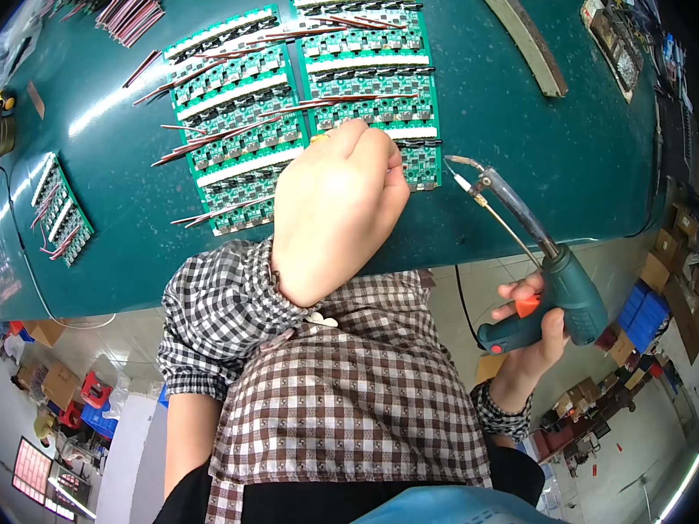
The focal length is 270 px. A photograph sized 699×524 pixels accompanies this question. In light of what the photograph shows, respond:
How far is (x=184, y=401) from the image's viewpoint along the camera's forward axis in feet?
0.637

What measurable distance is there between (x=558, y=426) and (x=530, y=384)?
12.505 ft

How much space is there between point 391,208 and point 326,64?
0.122m

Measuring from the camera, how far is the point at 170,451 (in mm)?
154

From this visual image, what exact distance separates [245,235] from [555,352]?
30.1 cm

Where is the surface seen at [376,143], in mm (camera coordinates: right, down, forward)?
(17, -74, 156)

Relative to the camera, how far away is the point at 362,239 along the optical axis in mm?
166

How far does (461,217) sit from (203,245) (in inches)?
10.03

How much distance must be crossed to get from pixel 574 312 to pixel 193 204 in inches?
13.32

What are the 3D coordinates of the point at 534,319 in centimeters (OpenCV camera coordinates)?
(17.0, 5.1, 19.9)

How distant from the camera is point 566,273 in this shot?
14.9 cm

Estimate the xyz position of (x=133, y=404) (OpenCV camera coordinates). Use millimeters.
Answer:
(-1528, 1018, 1232)

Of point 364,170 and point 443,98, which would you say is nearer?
point 364,170

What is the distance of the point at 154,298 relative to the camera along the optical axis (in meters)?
0.274

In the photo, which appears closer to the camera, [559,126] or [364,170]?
[364,170]

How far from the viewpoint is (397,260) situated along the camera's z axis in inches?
10.53

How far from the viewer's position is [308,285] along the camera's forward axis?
0.173m

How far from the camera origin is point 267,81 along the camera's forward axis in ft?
0.531

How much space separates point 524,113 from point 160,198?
363mm

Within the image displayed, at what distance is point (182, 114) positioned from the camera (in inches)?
6.40
